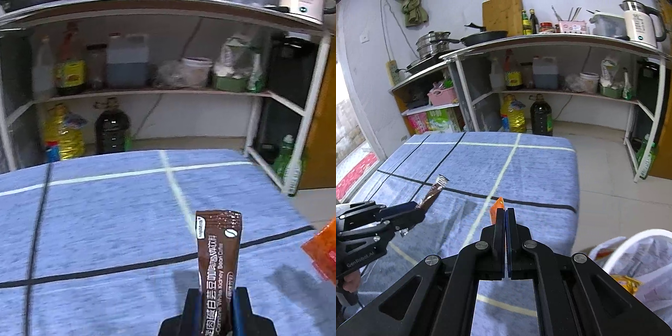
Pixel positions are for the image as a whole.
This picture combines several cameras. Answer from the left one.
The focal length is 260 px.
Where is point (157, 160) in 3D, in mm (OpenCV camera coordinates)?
(-15, -11, 378)

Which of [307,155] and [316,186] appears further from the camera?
[316,186]

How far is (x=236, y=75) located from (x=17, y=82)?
819mm

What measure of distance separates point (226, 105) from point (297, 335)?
1194mm

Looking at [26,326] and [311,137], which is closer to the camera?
[26,326]

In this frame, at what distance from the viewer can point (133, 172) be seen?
35.5 centimetres

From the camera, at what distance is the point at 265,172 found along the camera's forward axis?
1.170 metres

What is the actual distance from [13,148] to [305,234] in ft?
2.878

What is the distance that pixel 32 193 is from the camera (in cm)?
31.4

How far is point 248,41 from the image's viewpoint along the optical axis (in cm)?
84.5

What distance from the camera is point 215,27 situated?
41.32 inches

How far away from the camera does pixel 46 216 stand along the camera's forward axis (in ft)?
0.906

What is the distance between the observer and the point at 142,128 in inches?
48.88

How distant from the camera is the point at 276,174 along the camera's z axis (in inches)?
42.49

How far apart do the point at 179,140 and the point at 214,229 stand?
1178 millimetres

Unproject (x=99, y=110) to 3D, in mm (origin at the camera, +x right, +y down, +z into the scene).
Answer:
(-292, -249, 1068)

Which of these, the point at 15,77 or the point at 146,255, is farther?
the point at 15,77
